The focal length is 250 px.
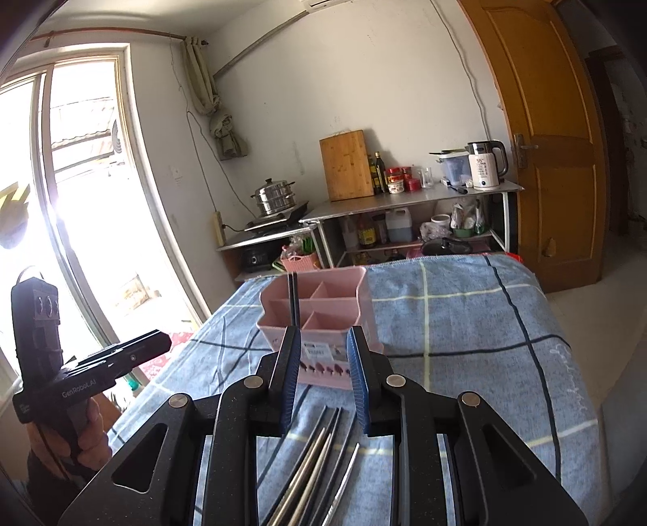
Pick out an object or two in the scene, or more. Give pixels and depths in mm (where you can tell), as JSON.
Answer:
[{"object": "dark chopsticks", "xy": [292, 299]}, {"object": "metal chopsticks", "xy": [319, 457], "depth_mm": 228}, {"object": "holder", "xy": [323, 319], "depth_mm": 332}]

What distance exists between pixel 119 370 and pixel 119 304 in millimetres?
4058

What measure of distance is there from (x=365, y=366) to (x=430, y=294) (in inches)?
16.22

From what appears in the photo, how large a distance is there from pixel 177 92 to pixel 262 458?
1951 millimetres

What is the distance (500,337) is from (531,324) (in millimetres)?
62

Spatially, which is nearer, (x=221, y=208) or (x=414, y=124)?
(x=414, y=124)

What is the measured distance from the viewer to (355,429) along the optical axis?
253mm

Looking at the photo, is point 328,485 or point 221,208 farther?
point 221,208

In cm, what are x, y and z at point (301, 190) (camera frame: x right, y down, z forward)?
(-15.0, -58.5, 172.5)

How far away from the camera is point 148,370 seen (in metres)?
1.52

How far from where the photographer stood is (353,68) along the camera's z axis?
1204mm

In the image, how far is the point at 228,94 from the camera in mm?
1483

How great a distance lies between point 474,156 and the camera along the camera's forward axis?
3.011 feet

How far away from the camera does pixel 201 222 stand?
1.45 metres

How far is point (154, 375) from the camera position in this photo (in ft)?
4.79

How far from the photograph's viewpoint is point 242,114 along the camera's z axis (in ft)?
5.09

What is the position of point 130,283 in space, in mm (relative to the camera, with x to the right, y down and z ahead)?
(-3043, 178, 3097)

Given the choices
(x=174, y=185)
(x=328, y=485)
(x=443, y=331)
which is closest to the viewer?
(x=328, y=485)
